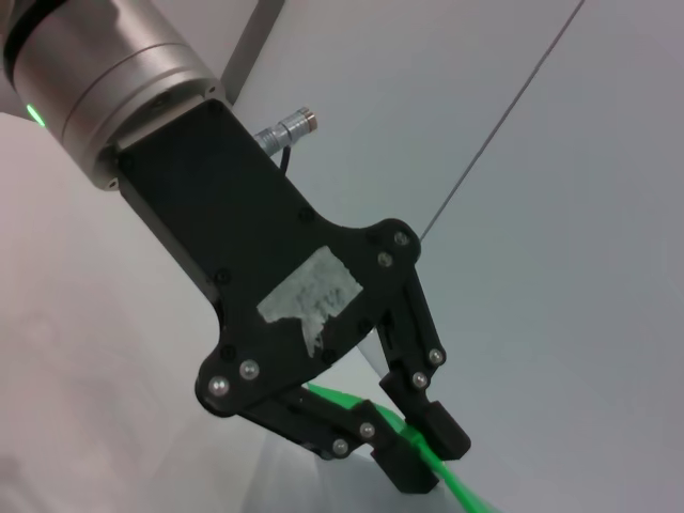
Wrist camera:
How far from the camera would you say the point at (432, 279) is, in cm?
approx. 59.5 cm
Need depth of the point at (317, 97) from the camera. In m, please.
approx. 0.738 m
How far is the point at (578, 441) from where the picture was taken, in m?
approx. 0.486 m
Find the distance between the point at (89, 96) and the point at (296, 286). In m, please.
approx. 0.053 m
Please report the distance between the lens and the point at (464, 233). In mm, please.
approx. 573 mm
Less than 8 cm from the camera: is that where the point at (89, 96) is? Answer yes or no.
no
